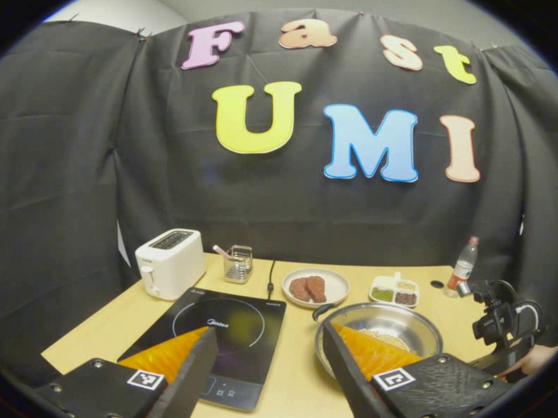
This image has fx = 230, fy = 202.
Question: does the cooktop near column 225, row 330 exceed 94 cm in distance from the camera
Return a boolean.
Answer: false

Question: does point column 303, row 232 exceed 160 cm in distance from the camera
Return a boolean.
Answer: false

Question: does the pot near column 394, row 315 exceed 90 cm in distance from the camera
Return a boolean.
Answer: false

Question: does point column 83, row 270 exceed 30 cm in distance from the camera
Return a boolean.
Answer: true

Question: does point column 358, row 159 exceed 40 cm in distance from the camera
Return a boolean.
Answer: true

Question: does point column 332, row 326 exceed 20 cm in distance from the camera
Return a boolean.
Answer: false

